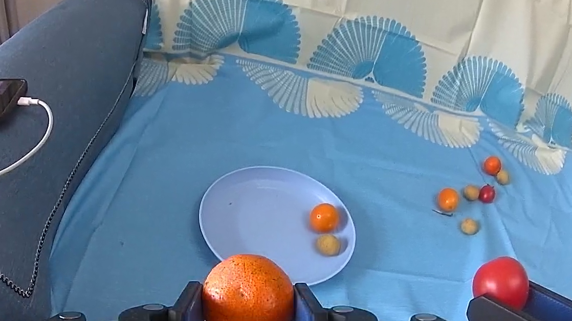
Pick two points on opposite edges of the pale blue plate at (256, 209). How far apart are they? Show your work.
Actual size ≈ 19.9 cm
Edges: (203, 197), (354, 245)
Size in the image = √((354 - 203)² + (245 - 197)²) = 158 px
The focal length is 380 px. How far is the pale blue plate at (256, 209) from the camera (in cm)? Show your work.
Distance from the camera = focal length × actual size / size in the image = 380 × 19.9 / 158 = 47.9 cm
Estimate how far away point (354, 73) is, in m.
0.768
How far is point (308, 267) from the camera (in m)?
0.447
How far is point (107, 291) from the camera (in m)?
0.387
